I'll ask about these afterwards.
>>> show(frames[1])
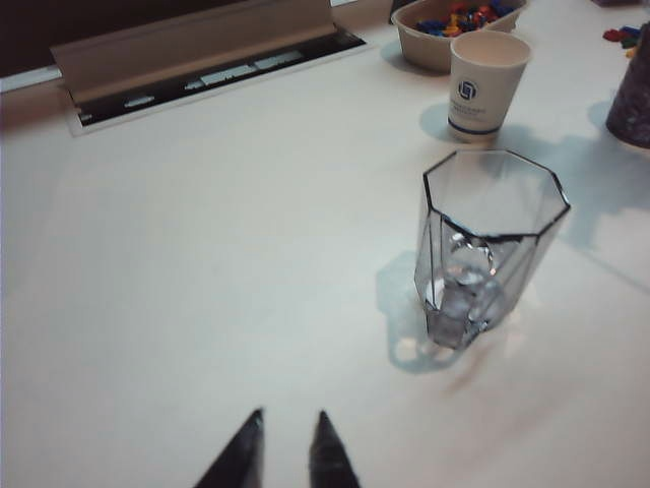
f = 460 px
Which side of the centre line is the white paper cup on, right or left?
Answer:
right
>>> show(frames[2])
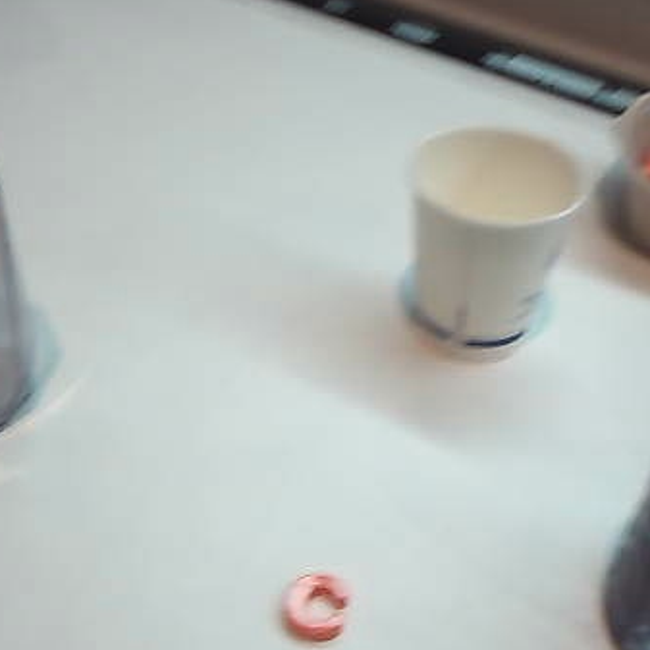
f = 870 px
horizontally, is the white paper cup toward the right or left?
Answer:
right
